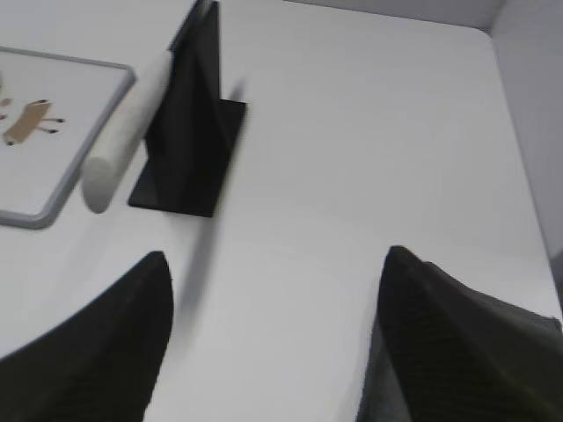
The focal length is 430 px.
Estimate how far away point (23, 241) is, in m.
0.360
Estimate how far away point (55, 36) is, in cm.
53.2
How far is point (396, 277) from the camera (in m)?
0.110
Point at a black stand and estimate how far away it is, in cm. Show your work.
Position in the image: (192, 135)
Opposite edges: (171, 211), (218, 41)
Apparent span = √((218 − 171)² + (211 − 41)²) = 176 px
Real span ≈ 16.6 cm
Distance from the camera = focal length × real span ÷ apparent span = 430 × 16.6 ÷ 176 = 40.6 cm
